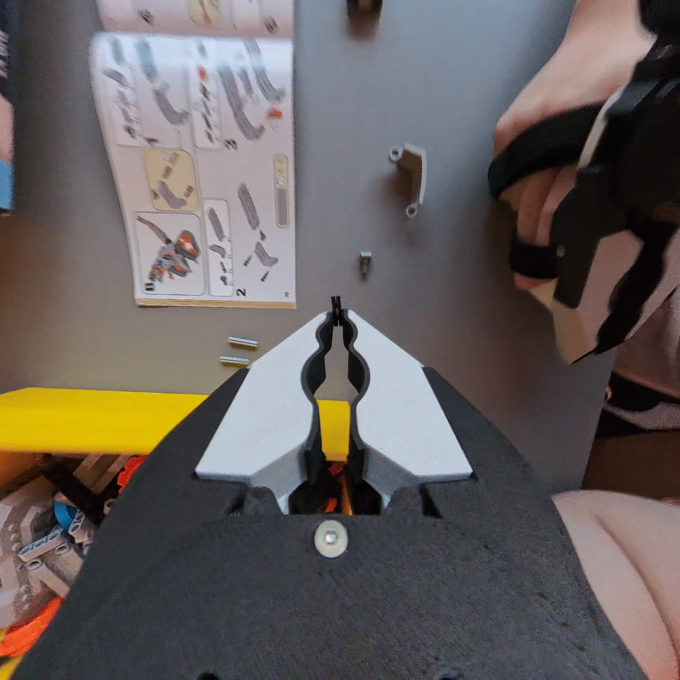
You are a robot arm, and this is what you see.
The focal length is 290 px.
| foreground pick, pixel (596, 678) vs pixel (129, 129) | pixel (596, 678) |
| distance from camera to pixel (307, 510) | 233 millimetres |
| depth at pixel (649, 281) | 161 millimetres |
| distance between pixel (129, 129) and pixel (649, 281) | 333 millimetres |
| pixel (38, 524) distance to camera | 211 millimetres |
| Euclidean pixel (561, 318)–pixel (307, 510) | 229 millimetres |
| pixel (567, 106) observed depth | 140 millimetres |
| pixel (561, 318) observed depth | 171 millimetres |
